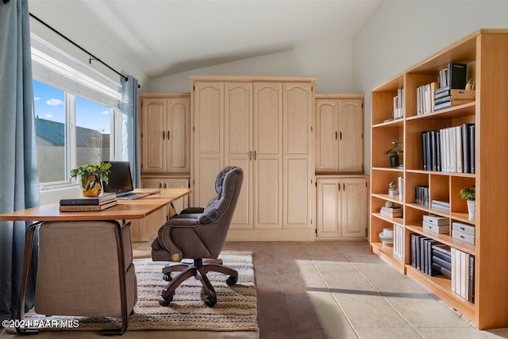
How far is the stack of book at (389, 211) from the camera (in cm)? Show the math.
Edges: (379, 211), (402, 211)
True size ≈ 24.7 cm
Size in the image = 402 - 379 = 23 px
Focal length ≈ 300 px
Depth = focal length × true size / size in the image = 300 × 24.7 / 23 = 322.2 cm
